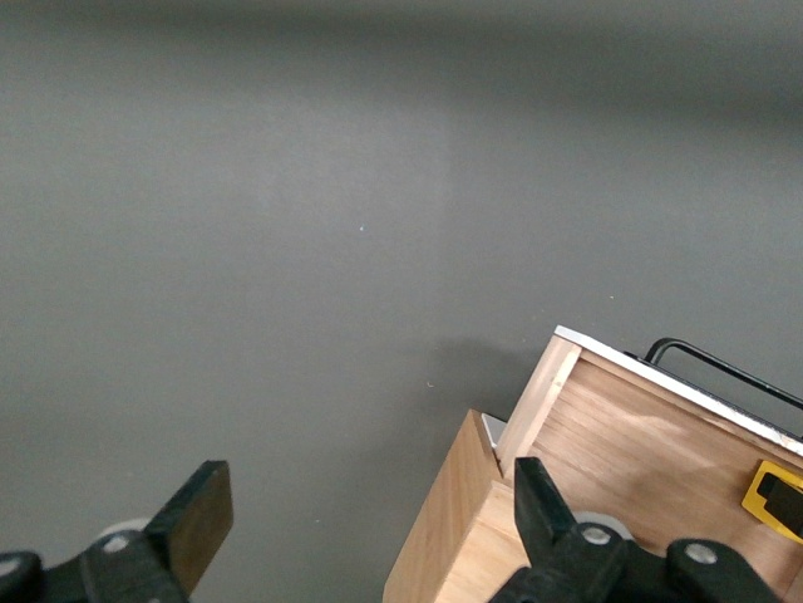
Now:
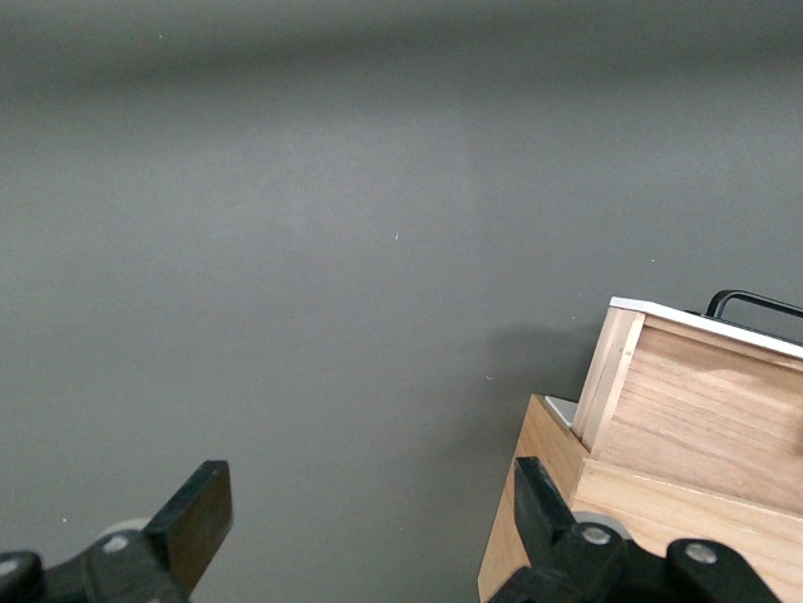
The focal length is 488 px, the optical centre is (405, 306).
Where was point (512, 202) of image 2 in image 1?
[483, 214]
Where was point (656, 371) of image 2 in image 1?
[588, 407]
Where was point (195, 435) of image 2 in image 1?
[125, 391]
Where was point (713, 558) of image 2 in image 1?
on the gripper
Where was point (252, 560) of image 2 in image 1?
hidden
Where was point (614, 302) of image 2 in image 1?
[558, 330]
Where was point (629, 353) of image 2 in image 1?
[558, 384]
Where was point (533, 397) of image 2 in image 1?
[470, 412]
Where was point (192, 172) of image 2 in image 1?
[167, 125]
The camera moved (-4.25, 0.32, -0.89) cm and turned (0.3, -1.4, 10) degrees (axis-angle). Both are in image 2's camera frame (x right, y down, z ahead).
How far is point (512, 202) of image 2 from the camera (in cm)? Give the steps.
Match in image 1: (483, 214)
Lens distortion: small
Corrected for the turn = (483, 214) rotated by (-0.3, 1.4, -10) degrees = (478, 203)
Shift in x = 478 - 512 = -34 px
Pixels from centre = 478 - 405 = 73 px
Depth = (focal length * move right - pixels from centre * move ahead) / shift = (488 * (-4.25) - 73 * (-0.89)) / (-34) = (-2074 - (-64.97)) / (-34) = -2009.03 / (-34) = 59.1 cm
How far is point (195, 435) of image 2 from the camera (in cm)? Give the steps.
Match in image 1: (125, 391)
Lens distortion: small
Corrected for the turn = (125, 391) rotated by (-0.3, 1.4, -10) degrees = (159, 438)
Shift in x = 159 - 195 = -36 px
Pixels from centre = 159 - 405 = -246 px
Depth = (focal length * move right - pixels from centre * move ahead) / shift = (488 * (-4.25) - (-246) * (-0.89)) / (-36) = (-2074 - 218.94) / (-36) = -2292.94 / (-36) = 63.7 cm
